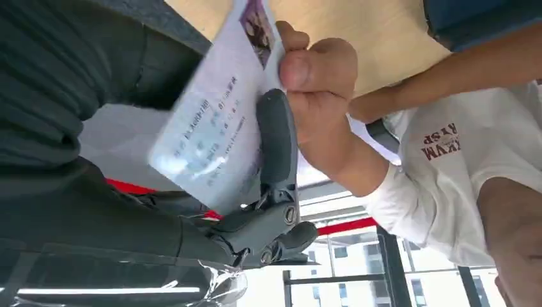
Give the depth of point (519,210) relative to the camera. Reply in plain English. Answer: Relative to the camera, point (519,210) sits at a depth of 19.2 in.
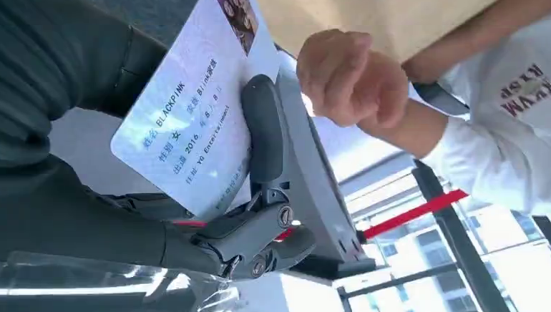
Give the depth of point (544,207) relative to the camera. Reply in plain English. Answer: Relative to the camera, point (544,207) sits at a depth of 21.3 in.
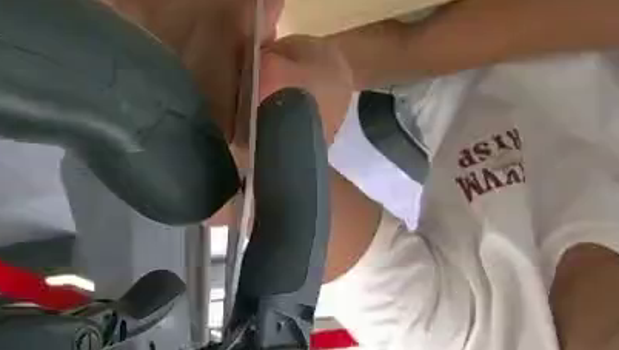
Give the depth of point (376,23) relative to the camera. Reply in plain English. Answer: Relative to the camera, point (376,23) sits at a depth of 25.4 in.
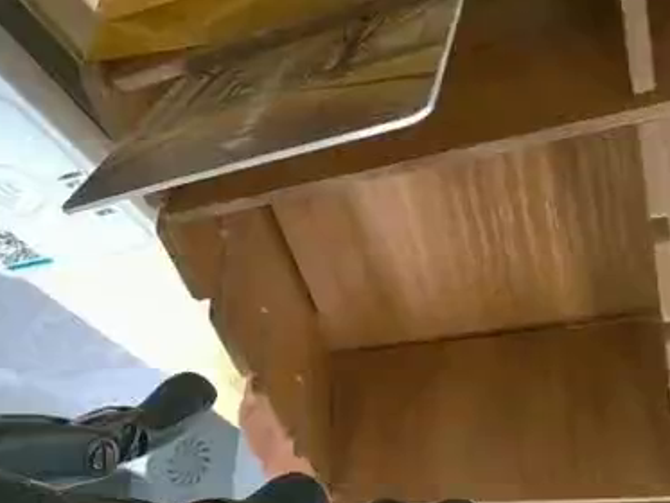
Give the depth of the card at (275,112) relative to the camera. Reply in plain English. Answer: Relative to the camera, the card at (275,112) sits at a depth of 4.5 in.
